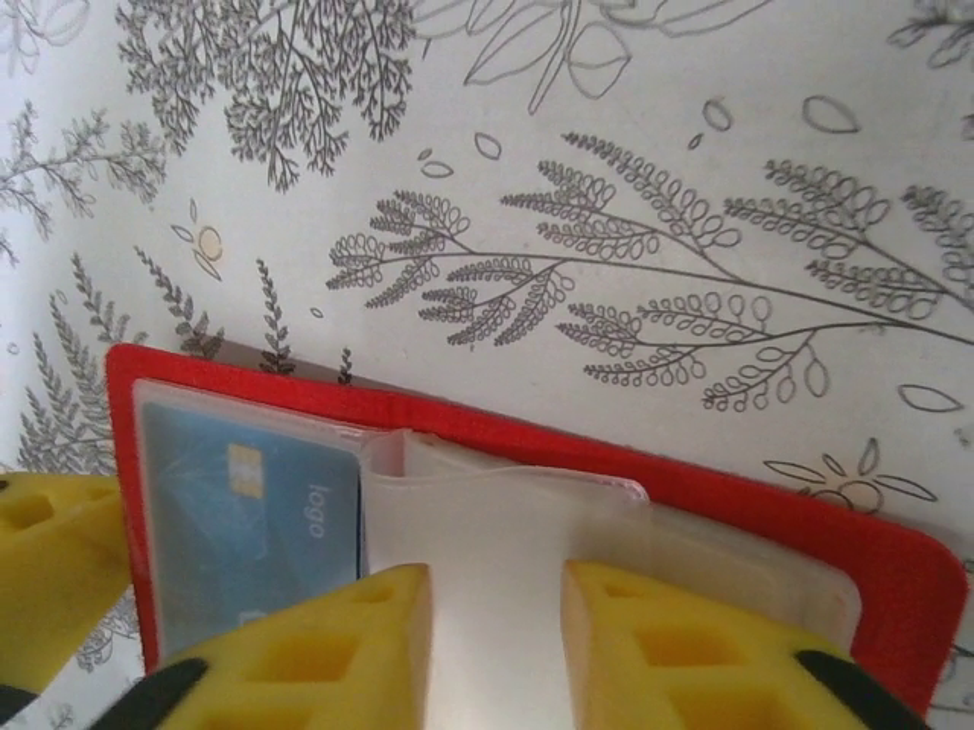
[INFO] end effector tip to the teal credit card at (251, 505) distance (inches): 2.3
